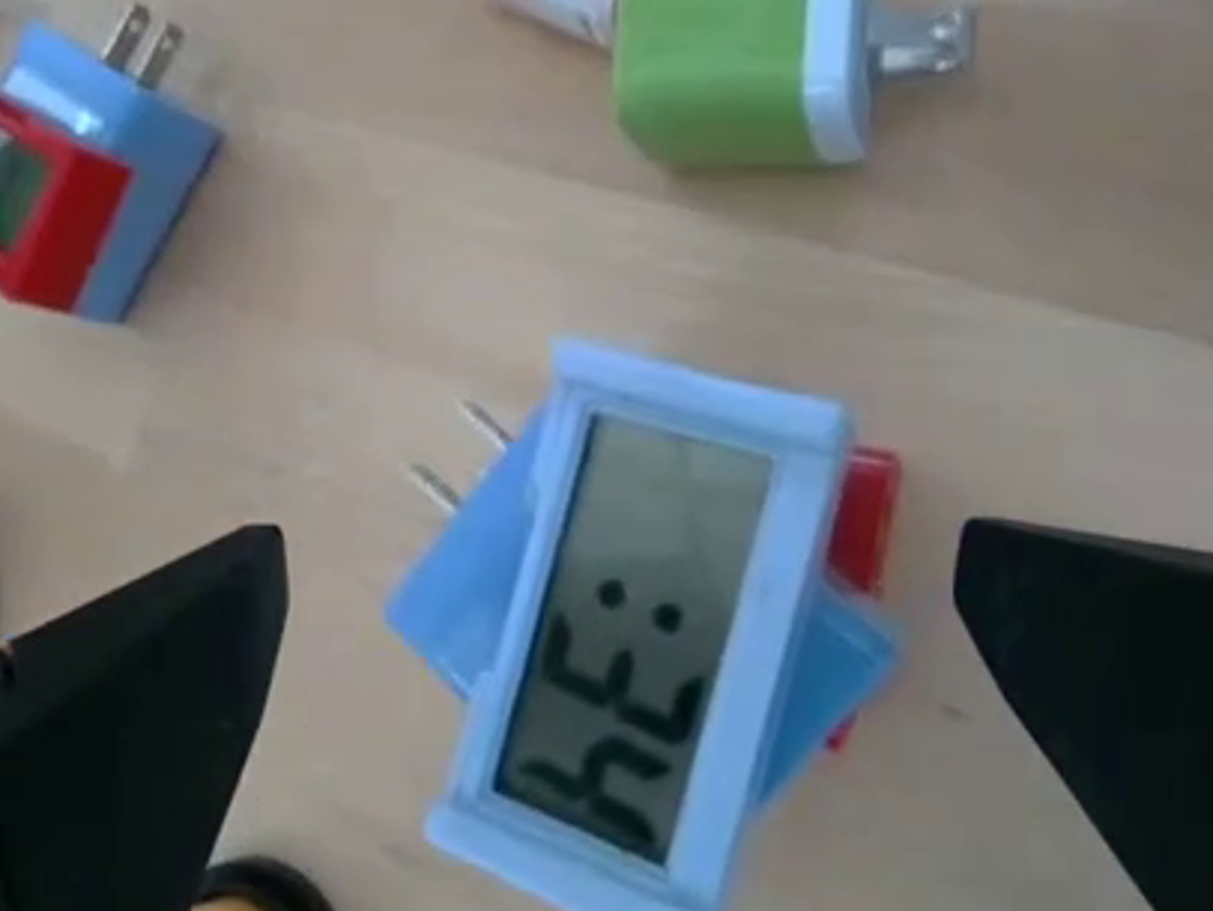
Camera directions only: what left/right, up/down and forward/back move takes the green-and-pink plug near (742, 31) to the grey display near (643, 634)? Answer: left by 2.0 cm, down by 8.5 cm, back by 4.0 cm
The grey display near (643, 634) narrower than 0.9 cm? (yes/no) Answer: no
